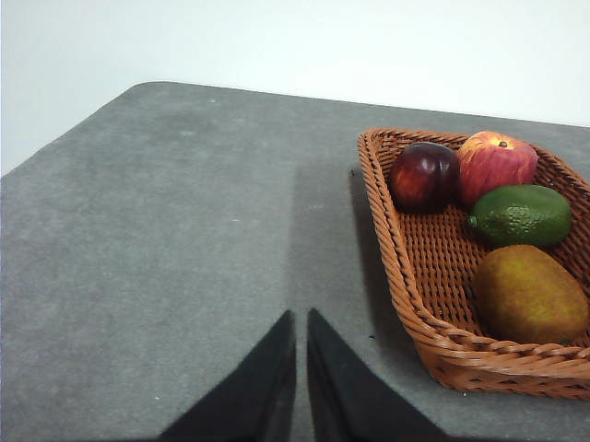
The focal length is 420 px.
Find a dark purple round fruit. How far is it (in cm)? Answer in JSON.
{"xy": [425, 170], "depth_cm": 36.0}
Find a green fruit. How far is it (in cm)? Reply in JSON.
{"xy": [521, 214], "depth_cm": 32.2}
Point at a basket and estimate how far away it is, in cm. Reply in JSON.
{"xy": [430, 253], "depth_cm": 33.7}
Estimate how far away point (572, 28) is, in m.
0.637
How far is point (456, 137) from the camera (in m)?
0.422
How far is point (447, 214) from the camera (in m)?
0.392
